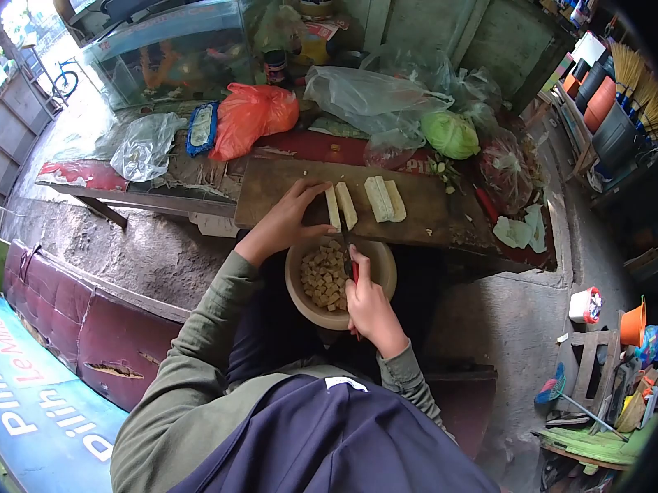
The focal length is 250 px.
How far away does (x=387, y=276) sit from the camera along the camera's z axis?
49.2 cm

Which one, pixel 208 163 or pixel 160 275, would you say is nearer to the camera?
pixel 208 163

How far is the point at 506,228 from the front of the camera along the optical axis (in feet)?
1.621

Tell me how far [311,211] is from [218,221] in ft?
2.085

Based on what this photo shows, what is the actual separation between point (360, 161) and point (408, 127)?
16.0 cm

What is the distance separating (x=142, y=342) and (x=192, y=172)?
1.856 feet

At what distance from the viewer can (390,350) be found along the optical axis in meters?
0.338

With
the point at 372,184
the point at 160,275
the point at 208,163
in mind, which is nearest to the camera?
the point at 372,184

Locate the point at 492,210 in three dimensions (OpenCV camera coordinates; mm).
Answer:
(394, -88, 509)

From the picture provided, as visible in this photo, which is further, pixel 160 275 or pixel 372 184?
pixel 160 275

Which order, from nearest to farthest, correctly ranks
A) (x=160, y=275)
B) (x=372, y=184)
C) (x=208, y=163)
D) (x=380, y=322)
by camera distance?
(x=380, y=322)
(x=372, y=184)
(x=208, y=163)
(x=160, y=275)

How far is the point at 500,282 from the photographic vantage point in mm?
1187

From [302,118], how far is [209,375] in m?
0.560

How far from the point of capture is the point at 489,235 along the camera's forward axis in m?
0.522

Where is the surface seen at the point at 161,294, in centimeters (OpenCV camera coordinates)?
(-83.6, 24.0, 104.9)

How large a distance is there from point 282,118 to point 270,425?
20.63 inches

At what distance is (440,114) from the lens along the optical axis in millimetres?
501

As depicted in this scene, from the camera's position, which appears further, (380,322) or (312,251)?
(312,251)

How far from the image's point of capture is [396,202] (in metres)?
0.467

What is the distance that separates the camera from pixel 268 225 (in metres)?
0.389

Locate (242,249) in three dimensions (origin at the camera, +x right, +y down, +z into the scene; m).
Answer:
(-0.135, 0.005, 0.379)

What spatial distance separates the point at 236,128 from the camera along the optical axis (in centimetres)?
46.2

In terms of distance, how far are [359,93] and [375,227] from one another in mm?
286
